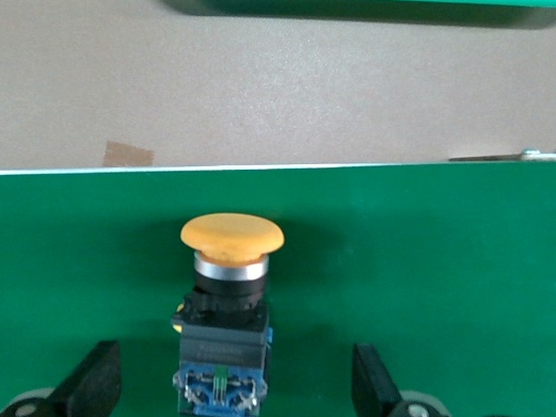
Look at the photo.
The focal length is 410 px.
Operator: From the viewpoint of this shot, is point (471, 95) under 470 millimetres away? (Y/N)
Robot: Y
Operator: please estimate depth for point (212, 284)
Use mm. Digits only.
Robot: 149
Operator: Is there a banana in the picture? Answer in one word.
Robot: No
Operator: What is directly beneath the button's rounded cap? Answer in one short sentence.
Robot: A silver metal ring is directly beneath the cap.
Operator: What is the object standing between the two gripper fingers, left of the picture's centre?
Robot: A mushroom-head push button
Operator: Tell me how far into the scene point (12, 130) sits, measured from the camera. Use mm. Digits only.
Robot: 242
Operator: Figure out whether point (200, 100) or the yellow-capped button near (227, 301) is nearer the camera.
Robot: yellow-capped button near (227, 301)
